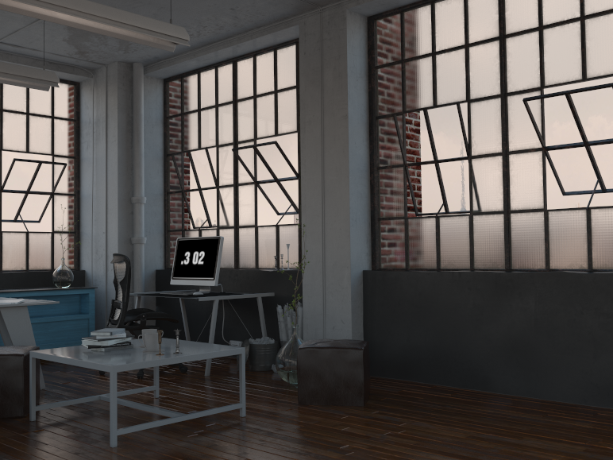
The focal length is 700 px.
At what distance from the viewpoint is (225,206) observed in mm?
7625

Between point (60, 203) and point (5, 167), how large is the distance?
98.8 ft

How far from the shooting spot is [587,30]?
16.5 ft

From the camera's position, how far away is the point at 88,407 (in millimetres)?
4863

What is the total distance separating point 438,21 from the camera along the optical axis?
586cm

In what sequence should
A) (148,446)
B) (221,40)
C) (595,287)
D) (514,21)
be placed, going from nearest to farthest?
(148,446) → (595,287) → (514,21) → (221,40)

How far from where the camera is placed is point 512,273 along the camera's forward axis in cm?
521

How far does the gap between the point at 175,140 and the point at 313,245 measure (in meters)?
2.78

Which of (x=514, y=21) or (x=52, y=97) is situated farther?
(x=52, y=97)

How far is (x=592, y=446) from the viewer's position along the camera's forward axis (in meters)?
3.82

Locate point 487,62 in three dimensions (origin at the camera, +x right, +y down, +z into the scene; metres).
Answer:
(1.42, -1.31, 5.55)

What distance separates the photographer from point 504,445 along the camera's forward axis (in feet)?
12.6

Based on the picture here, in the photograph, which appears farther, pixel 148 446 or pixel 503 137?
pixel 503 137

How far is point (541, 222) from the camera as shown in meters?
5.24

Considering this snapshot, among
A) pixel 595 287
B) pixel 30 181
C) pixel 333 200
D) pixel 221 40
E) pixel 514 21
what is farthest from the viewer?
pixel 30 181

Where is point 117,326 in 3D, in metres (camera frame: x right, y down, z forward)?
(-1.64, 0.84, 6.09)

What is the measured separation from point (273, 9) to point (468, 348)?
11.2 ft

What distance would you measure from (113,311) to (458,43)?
386 centimetres

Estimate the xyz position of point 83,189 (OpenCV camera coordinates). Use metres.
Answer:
(-2.66, -0.48, 8.35)

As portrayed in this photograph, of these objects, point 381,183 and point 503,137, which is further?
point 381,183

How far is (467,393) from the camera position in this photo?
5271 mm

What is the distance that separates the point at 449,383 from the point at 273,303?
2.01m

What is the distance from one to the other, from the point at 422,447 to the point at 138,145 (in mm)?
5285
